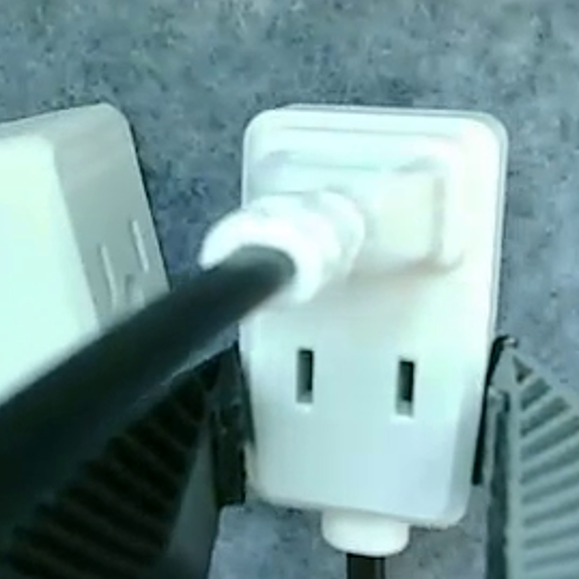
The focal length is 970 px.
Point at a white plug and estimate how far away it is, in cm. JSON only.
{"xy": [364, 364], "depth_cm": 12.0}
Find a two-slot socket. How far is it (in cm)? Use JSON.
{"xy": [302, 356], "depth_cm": 12.3}
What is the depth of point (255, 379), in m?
0.124
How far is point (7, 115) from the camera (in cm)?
14.3
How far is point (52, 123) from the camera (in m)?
0.122
